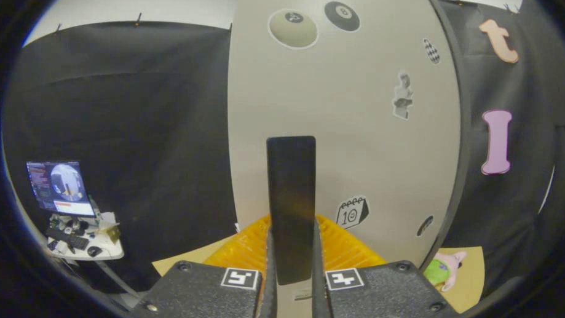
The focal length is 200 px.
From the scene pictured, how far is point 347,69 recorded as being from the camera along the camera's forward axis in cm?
17.4

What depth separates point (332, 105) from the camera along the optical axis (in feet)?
0.581

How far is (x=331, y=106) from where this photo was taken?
17.7 centimetres

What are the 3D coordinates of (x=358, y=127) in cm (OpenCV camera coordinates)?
(7.7, -3.6, 18.9)

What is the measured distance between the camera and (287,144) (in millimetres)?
124

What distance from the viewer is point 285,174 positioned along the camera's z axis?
0.126m

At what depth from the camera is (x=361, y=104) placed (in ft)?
0.610

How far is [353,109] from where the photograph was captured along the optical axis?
185 millimetres

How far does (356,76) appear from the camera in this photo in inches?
7.04
